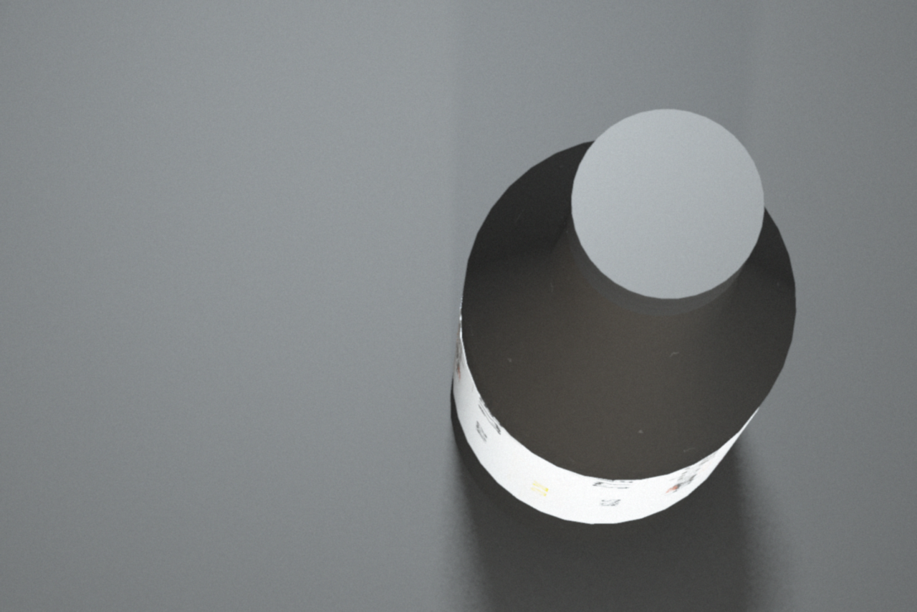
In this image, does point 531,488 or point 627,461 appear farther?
point 531,488

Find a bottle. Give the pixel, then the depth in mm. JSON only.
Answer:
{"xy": [619, 327], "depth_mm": 619}

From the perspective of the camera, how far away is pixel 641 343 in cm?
62.8

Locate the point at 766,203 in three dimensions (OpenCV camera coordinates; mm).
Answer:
(67, -22, 823)

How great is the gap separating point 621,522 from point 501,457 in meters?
0.049

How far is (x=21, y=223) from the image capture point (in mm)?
819

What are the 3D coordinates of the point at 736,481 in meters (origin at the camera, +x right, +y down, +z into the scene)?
(0.060, 0.038, 0.813)

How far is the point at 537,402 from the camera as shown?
66.6cm

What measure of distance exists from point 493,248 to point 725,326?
1.93 inches

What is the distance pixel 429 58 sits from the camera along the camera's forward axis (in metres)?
0.827

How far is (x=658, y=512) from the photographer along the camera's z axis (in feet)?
2.546

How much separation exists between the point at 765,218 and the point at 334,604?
17.4cm

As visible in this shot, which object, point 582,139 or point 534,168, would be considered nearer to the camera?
point 534,168

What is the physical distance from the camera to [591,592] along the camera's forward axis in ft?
2.654

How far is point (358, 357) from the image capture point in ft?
2.678

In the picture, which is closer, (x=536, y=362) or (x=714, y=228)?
(x=714, y=228)

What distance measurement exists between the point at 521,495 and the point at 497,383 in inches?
3.73

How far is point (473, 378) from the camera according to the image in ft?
2.287
